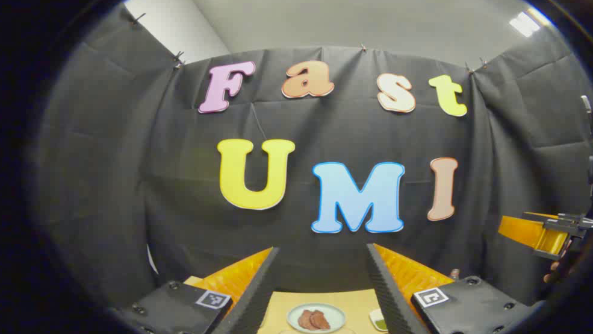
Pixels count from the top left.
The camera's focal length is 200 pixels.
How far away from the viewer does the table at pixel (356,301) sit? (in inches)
~19.8 in.
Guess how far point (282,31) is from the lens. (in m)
~1.289 m.
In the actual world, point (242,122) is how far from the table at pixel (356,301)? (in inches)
~31.6 in.
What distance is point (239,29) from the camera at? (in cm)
~125.9 cm.
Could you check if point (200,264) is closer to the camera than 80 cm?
Yes.
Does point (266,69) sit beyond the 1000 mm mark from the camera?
No.
